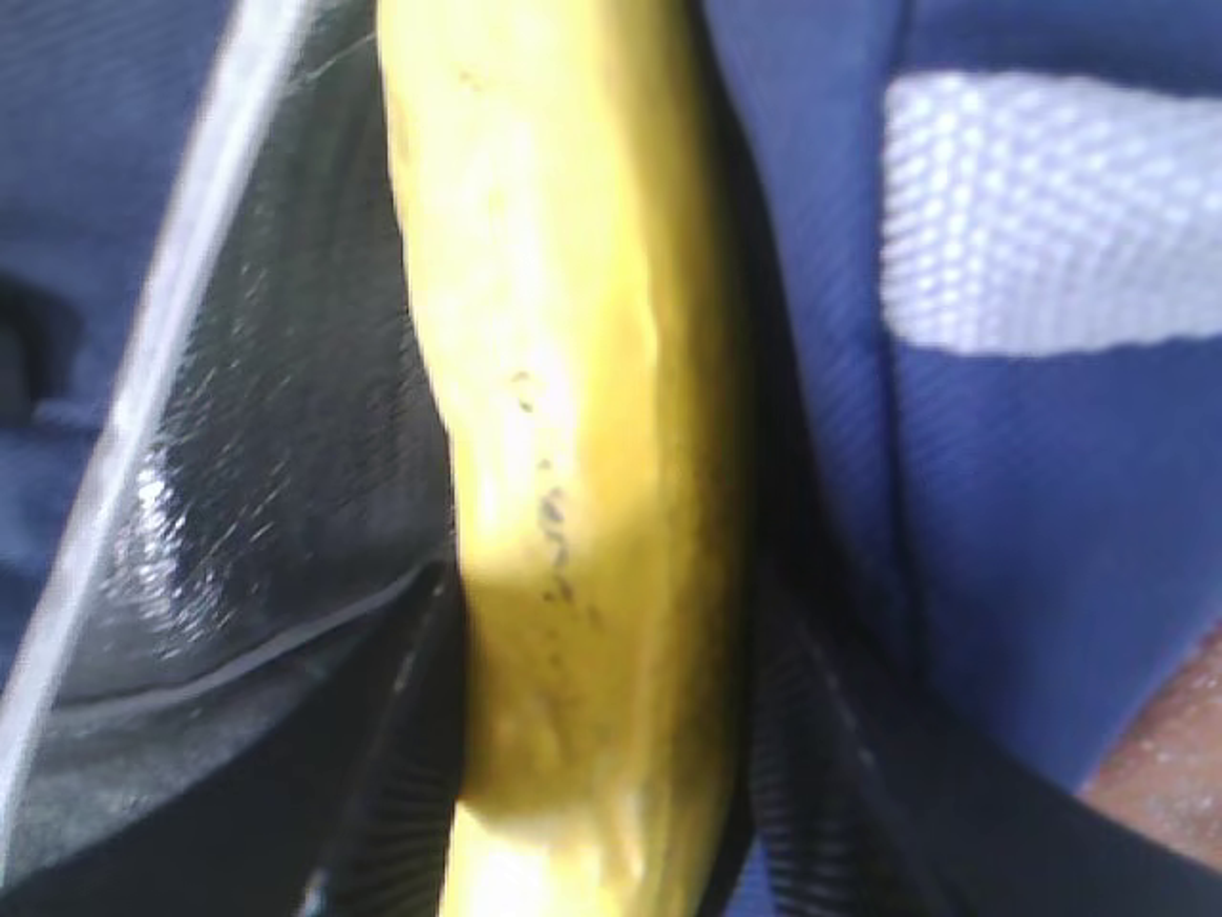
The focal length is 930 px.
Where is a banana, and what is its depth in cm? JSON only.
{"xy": [569, 253], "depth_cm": 8.7}
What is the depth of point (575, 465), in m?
0.090
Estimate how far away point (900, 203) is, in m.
0.074
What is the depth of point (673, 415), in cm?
9.0
